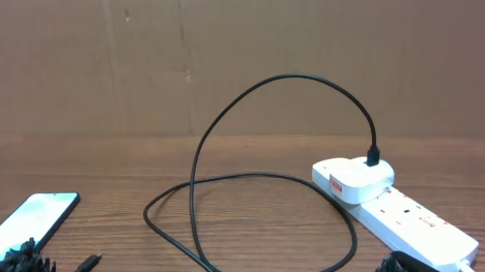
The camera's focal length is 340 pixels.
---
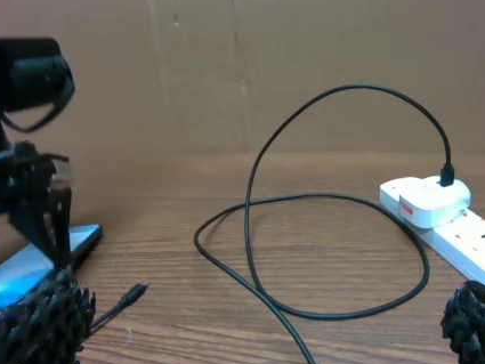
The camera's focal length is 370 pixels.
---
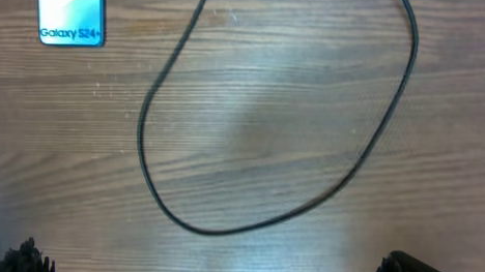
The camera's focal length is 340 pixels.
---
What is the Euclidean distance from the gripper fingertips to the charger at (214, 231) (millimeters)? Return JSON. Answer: {"result_mm": 304}
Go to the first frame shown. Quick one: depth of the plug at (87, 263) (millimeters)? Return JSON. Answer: {"result_mm": 356}
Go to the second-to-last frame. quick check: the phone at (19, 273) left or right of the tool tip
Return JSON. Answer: {"result": "left"}
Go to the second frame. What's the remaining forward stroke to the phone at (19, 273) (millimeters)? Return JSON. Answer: {"result_mm": 207}
